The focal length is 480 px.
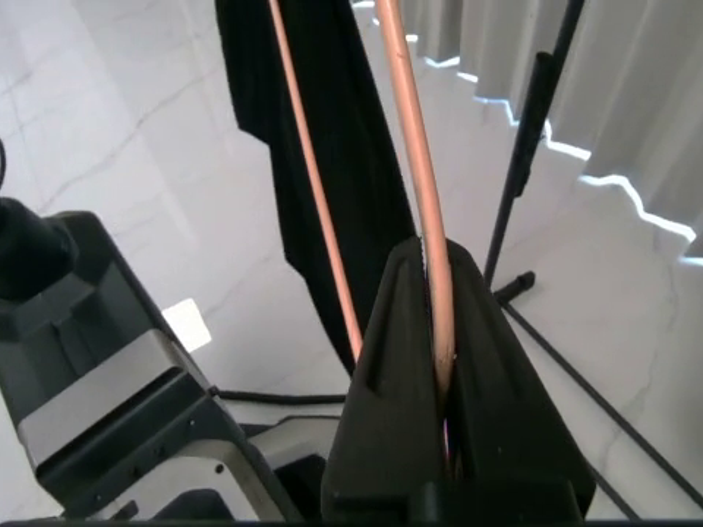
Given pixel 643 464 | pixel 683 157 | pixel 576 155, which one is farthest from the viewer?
pixel 576 155

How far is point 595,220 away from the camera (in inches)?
54.68

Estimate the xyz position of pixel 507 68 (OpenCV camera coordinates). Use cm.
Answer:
(53.2, -66.7, 158.2)

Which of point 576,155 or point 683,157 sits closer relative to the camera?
point 683,157

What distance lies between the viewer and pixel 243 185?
1582mm

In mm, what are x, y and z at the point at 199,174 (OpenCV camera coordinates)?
(-502, -297, 1629)

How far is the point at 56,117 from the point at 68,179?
0.38m

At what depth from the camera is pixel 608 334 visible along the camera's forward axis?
46.68 inches

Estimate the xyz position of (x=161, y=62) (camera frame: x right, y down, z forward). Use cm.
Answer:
(-78.0, -83.4, 201.9)

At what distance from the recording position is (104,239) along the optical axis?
1.731 feet

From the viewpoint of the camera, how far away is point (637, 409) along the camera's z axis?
1073 mm

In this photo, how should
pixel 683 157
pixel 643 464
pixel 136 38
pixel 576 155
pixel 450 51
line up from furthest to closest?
1. pixel 136 38
2. pixel 450 51
3. pixel 576 155
4. pixel 683 157
5. pixel 643 464

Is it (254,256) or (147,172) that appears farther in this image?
(147,172)

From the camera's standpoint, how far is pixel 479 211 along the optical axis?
57.27 inches

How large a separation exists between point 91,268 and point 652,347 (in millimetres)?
1236

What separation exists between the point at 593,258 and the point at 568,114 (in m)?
0.47

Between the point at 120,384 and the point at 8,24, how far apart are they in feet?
8.70

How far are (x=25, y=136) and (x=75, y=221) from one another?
64.00 inches

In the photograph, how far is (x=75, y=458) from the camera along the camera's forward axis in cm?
40.4

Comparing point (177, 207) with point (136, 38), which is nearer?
point (177, 207)

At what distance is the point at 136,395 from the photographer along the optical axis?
0.42 m

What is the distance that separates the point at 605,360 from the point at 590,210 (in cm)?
49.7

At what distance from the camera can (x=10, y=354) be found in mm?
463
